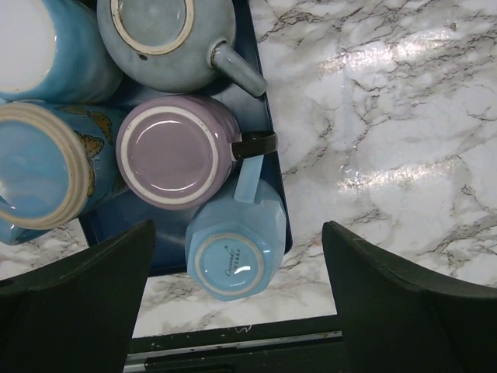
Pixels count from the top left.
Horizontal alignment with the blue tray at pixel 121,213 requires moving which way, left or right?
left

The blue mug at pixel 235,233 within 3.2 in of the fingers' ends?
Yes

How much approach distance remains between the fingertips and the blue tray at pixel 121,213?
It's 105 mm.

